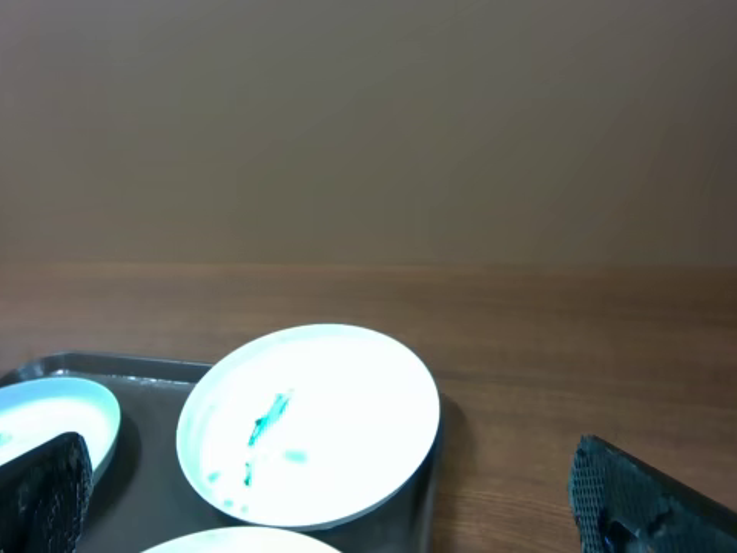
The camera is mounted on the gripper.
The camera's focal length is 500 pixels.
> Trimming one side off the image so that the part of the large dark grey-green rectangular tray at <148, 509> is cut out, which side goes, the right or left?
Left
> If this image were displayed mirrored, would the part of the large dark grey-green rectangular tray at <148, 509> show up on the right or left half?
Right
